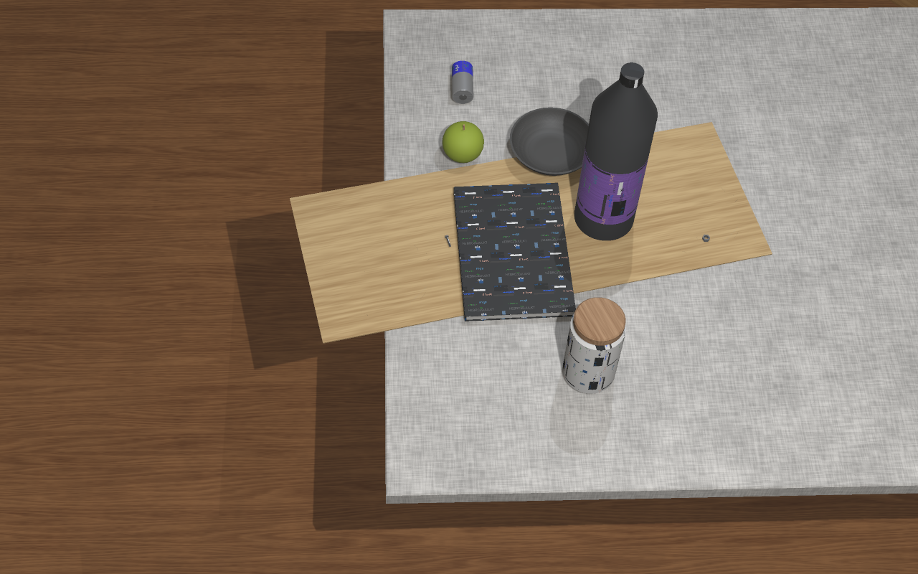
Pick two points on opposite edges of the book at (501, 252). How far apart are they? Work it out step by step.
Real size ~ 15.6 cm
Endpoints: (459, 256), (567, 246)
Size in the image = sqrt((567 - 459)**2 + (256 - 246)**2) = 108 px
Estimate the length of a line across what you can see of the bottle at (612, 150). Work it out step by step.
Real size ~ 8.6 cm
Endpoints: (585, 146), (648, 156)
Size in the image = sqrt((648 - 585)**2 + (156 - 146)**2) = 64 px
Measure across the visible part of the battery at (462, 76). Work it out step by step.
Real size ~ 7.0 cm
Endpoints: (462, 60), (462, 103)
Size in the image = 103 - 60 = 43 px
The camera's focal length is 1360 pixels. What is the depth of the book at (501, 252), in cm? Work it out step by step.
Distance = focal length * real size / size in the image = 1360 * 15.6 / 108 = 196.4 cm
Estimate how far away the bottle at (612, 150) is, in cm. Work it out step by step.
Distance = focal length * real size / size in the image = 1360 * 8.6 / 64 = 182.8 cm
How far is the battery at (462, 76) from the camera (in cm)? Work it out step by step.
Distance = focal length * real size / size in the image = 1360 * 7.0 / 43 = 221.4 cm
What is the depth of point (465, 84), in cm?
208.4
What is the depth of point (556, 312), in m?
1.880
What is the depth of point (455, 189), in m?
1.993
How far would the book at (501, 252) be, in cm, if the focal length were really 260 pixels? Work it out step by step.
Distance = focal length * real size / size in the image = 260 * 15.6 / 108 = 37.6 cm
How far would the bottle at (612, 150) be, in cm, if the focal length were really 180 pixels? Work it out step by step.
Distance = focal length * real size / size in the image = 180 * 8.6 / 64 = 24.2 cm
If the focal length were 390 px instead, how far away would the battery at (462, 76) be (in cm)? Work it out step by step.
Distance = focal length * real size / size in the image = 390 * 7.0 / 43 = 63.5 cm
